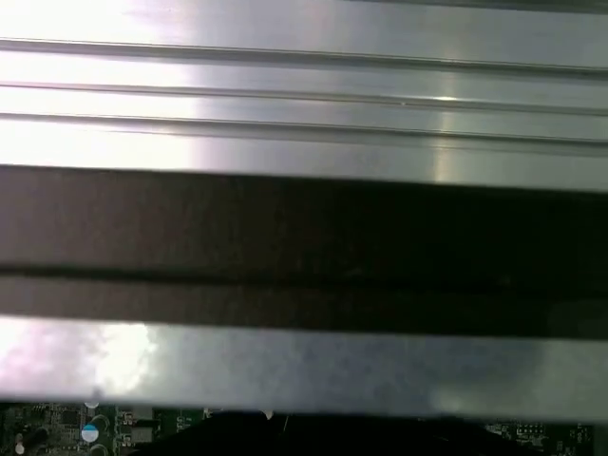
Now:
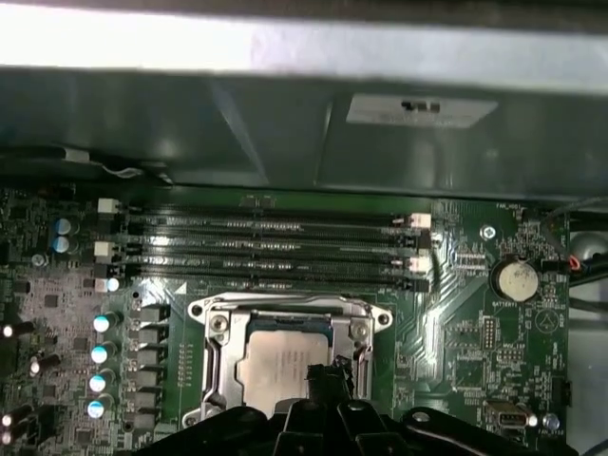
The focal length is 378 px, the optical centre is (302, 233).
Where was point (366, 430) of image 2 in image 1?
on the gripper
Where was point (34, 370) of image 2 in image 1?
[18, 453]
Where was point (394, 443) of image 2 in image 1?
on the gripper
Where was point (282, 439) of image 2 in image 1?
on the gripper
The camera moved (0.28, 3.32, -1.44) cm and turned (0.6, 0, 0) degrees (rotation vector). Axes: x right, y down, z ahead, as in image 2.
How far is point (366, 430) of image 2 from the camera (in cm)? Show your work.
In image 1: it moves with the camera, so can't triangulate
Depth by eye ≈ 10.0 cm
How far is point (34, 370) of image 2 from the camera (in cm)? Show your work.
In image 1: (18, 453)
Lens distortion: small
Without the rotation = (18, 453) rotated by (-0.6, 0, 0) degrees = (16, 458)
Shift in y = 458 - 370 = 88 px
Pixels from centre = 458 - 233 = 225 px
Depth = (focal length * move down - pixels from centre * move ahead) / shift = (378 * 3.32 - 225 * (-1.44)) / 88 = (1254.96 - (-324)) / 88 = 1578.96 / 88 = 17.9 cm
